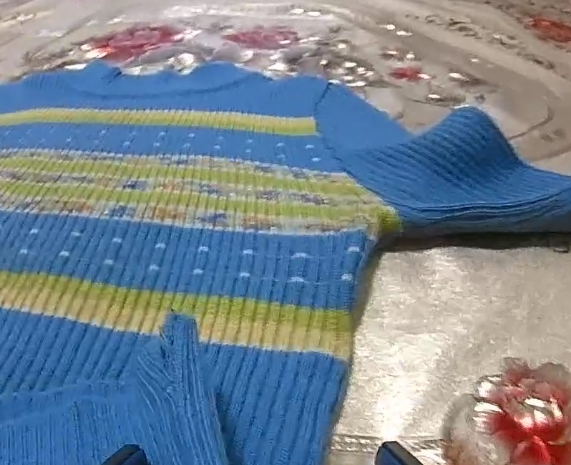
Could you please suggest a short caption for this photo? Blue striped sweater laid flat
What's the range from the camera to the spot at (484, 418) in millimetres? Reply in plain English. 182 millimeters or so.
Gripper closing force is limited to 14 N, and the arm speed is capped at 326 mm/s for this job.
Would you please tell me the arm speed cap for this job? The arm speed is capped at 326 mm/s.
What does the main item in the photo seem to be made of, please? Ribbed knitted yarn
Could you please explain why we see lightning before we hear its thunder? Light travels much faster than sound, so the flash reaches us first.
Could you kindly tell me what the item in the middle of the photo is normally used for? Wearing on the upper body
